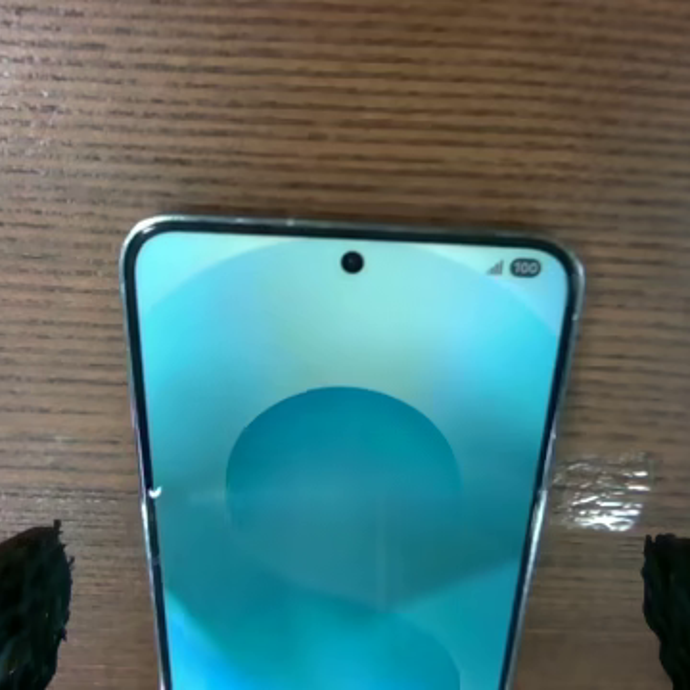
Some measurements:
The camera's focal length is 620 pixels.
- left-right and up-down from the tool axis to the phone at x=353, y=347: 2 mm left, 28 mm up
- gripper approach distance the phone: 18 mm
